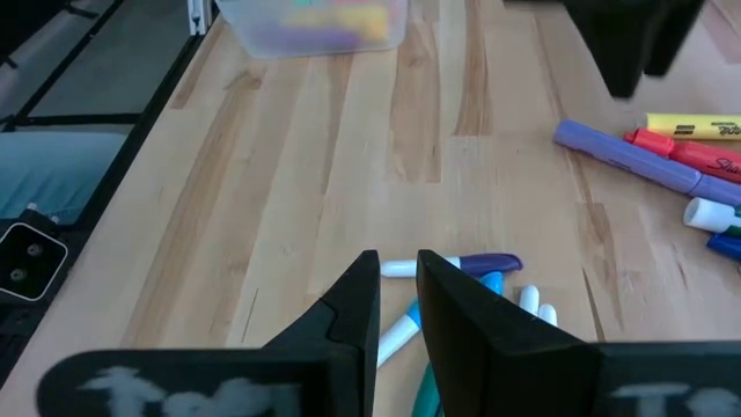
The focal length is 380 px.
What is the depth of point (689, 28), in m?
0.217
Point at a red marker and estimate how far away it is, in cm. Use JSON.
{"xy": [713, 161], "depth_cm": 25.0}
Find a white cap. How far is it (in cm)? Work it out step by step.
Pixel: (709, 214)
Endpoints: (709, 231), (716, 203)
Apparent span = sqrt((716 - 709)**2 + (231 - 203)**2) = 29 px
True span ~ 1.8 cm
Distance from the camera = focal length * true span / apparent span = 380 * 1.8 / 29 = 23.6 cm
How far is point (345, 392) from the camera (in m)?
0.044
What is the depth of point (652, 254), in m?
0.234
